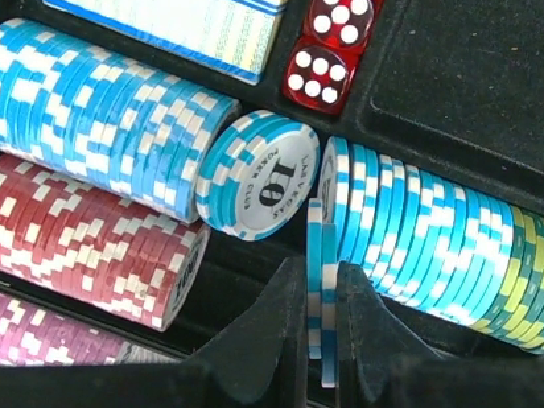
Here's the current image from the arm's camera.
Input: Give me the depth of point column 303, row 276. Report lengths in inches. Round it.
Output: 5 inches
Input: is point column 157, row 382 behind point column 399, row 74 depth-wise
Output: No
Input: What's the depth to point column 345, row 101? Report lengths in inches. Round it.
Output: 6 inches
